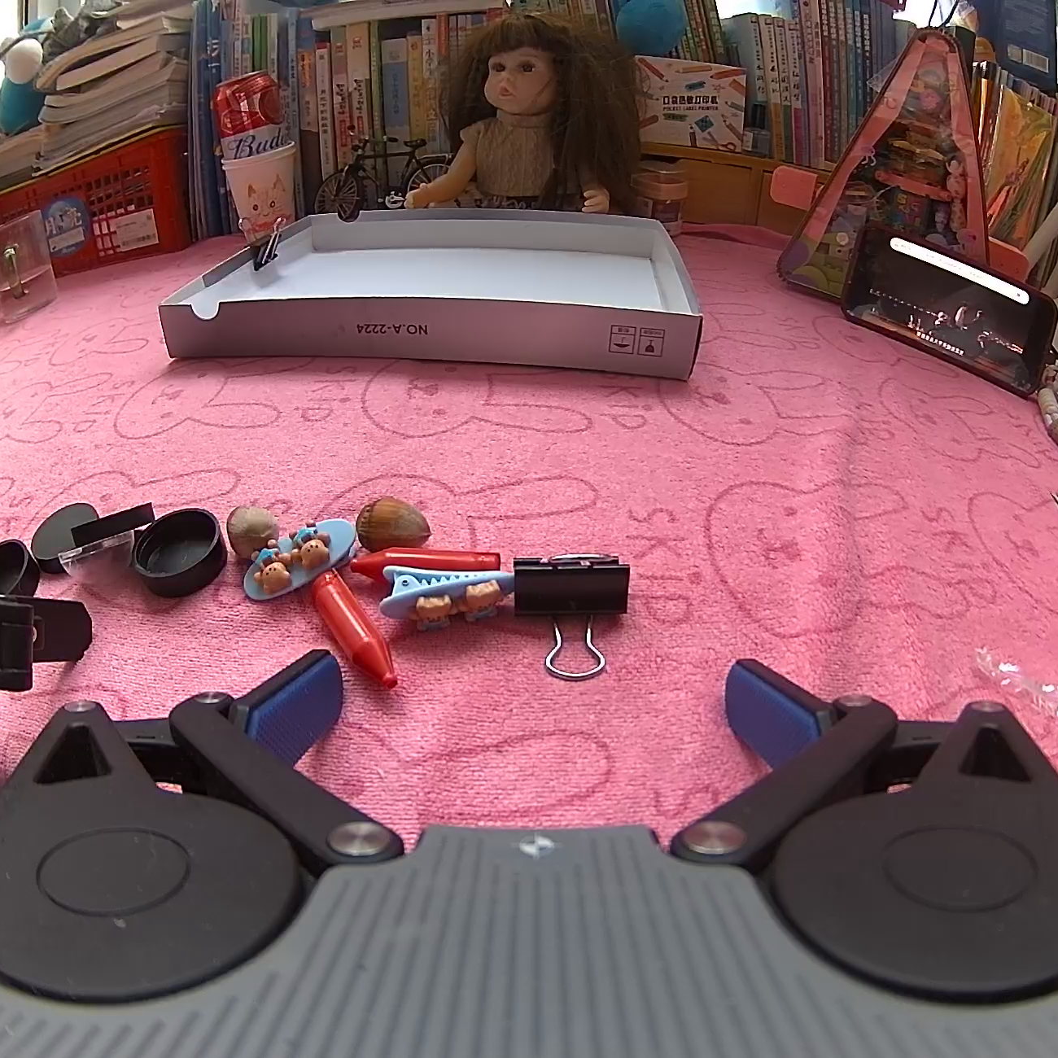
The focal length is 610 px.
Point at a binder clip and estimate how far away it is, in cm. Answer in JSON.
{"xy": [557, 585], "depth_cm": 16.9}
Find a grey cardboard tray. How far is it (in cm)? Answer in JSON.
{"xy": [629, 317], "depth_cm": 27.6}
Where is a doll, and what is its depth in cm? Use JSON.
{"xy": [544, 119], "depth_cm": 44.8}
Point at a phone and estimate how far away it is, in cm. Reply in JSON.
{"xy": [914, 291], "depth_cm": 36.0}
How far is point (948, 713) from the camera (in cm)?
14.7
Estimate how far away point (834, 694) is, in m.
0.15
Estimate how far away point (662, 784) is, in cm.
13.7
